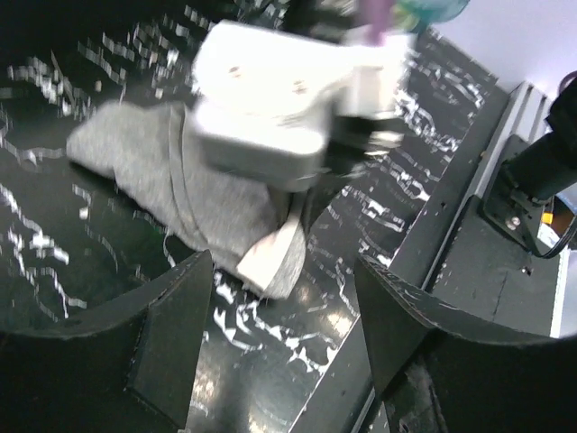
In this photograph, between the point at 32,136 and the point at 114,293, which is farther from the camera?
the point at 32,136

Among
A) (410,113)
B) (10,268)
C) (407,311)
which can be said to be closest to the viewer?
(407,311)

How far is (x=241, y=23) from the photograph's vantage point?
417 millimetres

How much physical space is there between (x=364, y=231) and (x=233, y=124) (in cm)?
23.2

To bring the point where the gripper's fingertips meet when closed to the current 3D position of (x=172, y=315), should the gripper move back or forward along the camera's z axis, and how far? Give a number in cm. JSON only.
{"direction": "back", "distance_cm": 5.1}

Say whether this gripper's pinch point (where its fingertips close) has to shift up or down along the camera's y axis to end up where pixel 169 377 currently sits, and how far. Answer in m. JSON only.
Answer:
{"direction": "down", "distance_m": 0.025}

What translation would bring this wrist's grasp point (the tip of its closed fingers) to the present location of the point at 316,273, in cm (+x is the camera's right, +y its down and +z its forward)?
(2.3, 2.3, 12.8)

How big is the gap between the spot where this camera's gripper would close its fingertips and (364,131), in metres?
0.07

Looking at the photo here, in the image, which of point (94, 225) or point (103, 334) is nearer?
point (103, 334)

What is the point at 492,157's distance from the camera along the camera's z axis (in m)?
0.45

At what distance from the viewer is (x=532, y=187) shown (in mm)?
401

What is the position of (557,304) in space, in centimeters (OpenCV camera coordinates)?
(26.9, 8.5, 34.9)

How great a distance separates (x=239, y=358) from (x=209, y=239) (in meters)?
0.08

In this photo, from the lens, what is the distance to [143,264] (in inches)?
9.22

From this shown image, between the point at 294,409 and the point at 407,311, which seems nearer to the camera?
the point at 407,311

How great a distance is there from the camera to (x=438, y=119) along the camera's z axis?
46.1 centimetres

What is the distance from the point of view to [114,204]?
9.79 inches

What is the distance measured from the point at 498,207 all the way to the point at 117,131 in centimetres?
38.4

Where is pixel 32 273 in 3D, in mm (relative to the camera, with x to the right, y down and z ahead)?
(-155, 32, 209)

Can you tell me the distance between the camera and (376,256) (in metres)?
0.31

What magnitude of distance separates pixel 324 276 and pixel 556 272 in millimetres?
277

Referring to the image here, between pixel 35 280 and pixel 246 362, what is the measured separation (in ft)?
0.45

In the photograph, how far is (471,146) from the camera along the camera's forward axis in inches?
18.35

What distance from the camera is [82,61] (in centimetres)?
30.4

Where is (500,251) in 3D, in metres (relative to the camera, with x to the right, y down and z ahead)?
(0.218, 0.032, 0.361)

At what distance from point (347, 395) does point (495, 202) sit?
0.905 feet

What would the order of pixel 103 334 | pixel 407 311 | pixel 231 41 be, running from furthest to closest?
pixel 231 41 → pixel 407 311 → pixel 103 334
